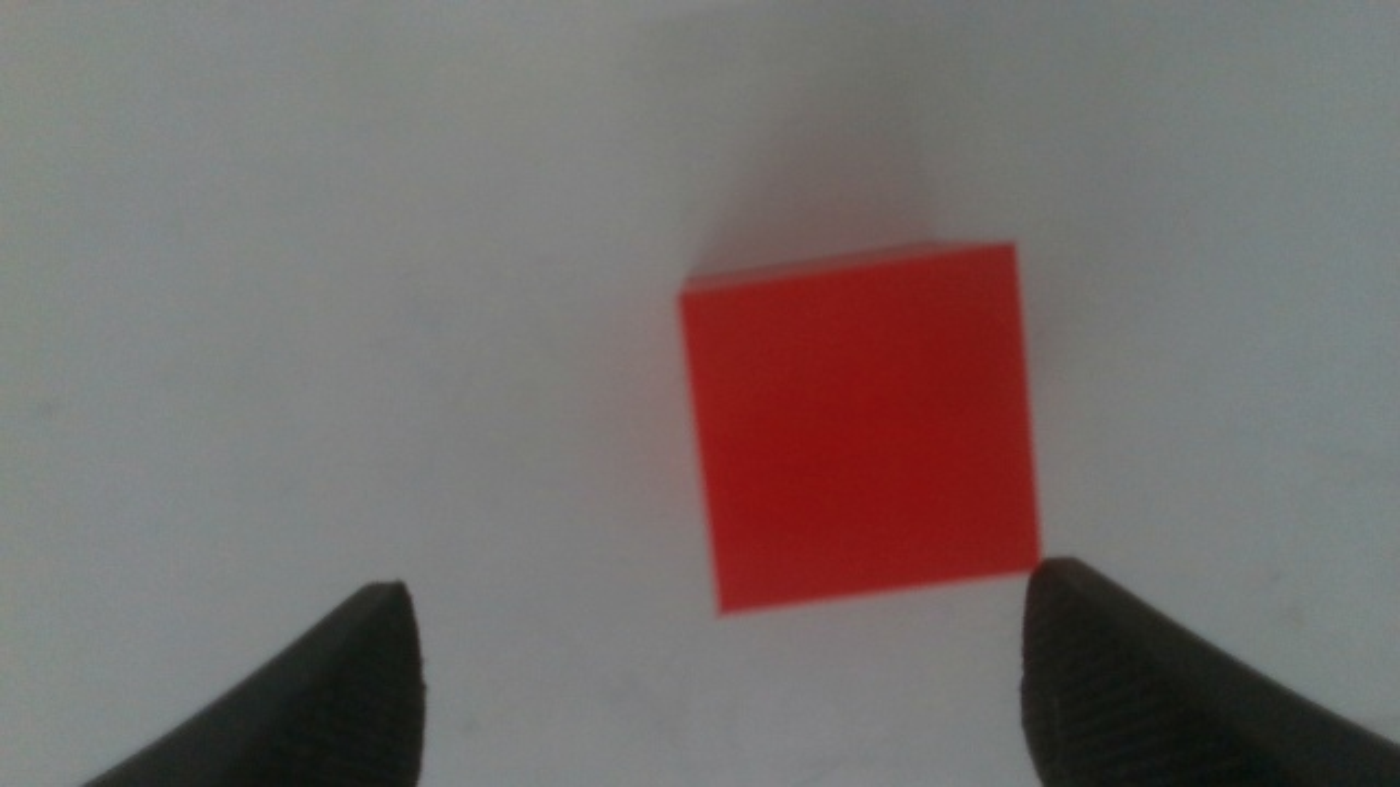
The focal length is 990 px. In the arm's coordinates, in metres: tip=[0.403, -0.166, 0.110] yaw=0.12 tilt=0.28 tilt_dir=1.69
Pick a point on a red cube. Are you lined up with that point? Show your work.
Red cube: at (858, 350)
Spot straight below the gripper: (734, 565)
Offset right in the image ~ 0.019 m
Offset up in the image ~ 0.032 m
Image right, in the arm's axes = (cos(yaw), sin(yaw)) = (cos(0.12), sin(0.12)) = (0.993, 0.120)
Image up, in the arm's axes = (-sin(yaw), cos(yaw)) = (-0.120, 0.993)
Move = offset right * image right + offset up * image up = 0.019 * (0.993, 0.120) + 0.032 * (-0.120, 0.993) = (0.015, 0.034) m
Goal = tip + move = (0.403, -0.166) + (0.015, 0.034) = (0.418, -0.132) m
Distance to move = sqrt(0.015**2 + 0.034**2) = 0.037 m
Lined up (within 0.02 m)? 0.037 >= 0.02, so no
